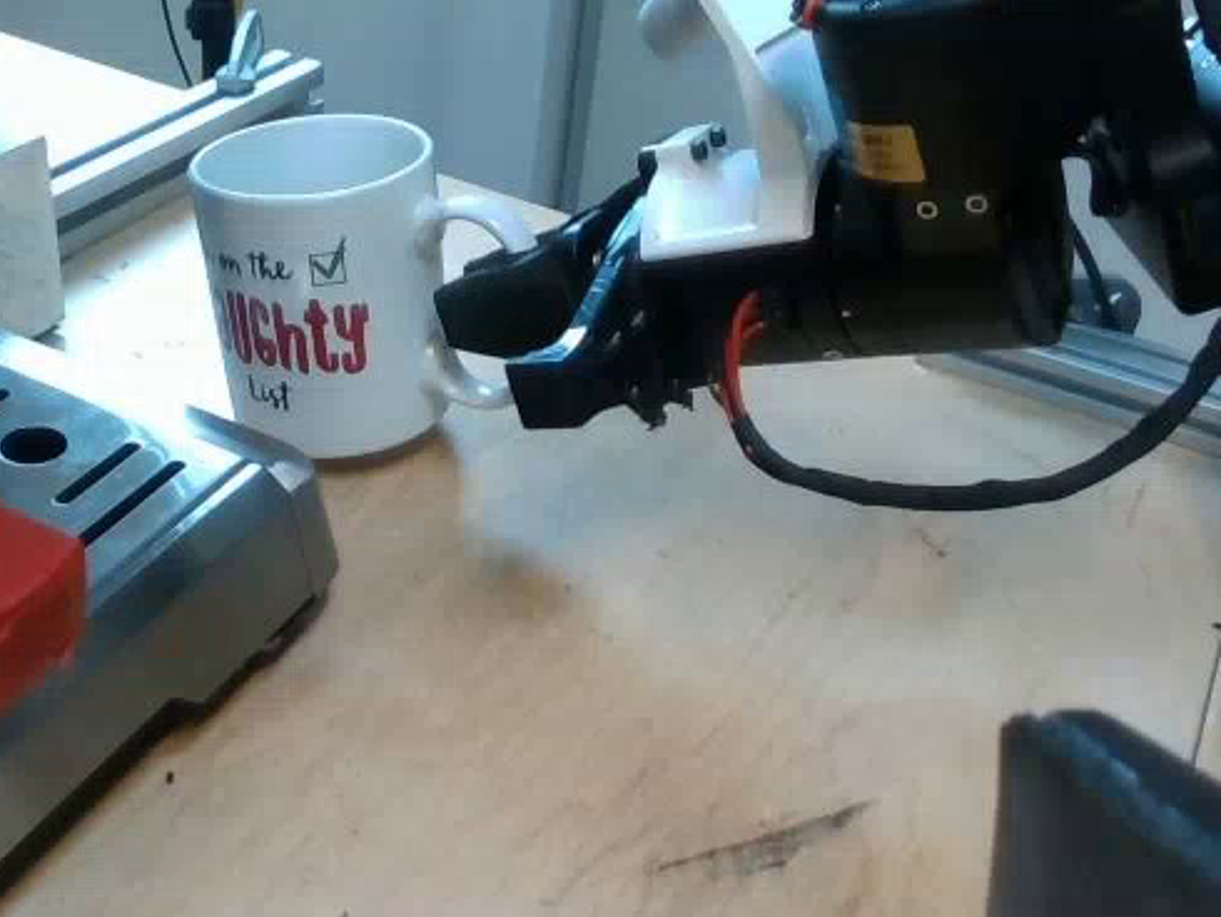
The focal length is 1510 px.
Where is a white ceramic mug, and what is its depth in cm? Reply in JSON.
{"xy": [312, 297], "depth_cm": 47.4}
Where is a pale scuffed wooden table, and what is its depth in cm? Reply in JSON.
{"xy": [624, 808], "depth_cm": 41.1}
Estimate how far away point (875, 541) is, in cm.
51.9
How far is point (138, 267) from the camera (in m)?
0.639
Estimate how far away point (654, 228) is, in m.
0.412
